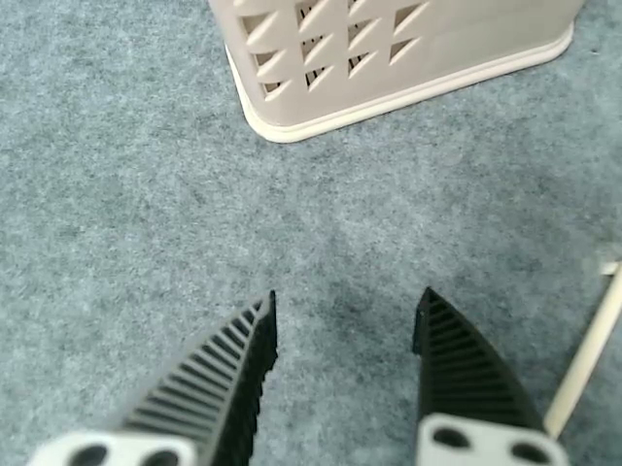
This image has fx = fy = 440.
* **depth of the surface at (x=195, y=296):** 0.164 m
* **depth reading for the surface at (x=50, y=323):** 0.165 m
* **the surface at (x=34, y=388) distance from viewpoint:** 0.161 m
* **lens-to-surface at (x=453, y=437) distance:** 0.078 m
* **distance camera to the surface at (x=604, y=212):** 0.158 m
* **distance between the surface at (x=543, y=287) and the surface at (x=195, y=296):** 0.124 m
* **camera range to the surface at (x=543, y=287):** 0.153 m
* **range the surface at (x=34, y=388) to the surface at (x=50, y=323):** 0.023 m
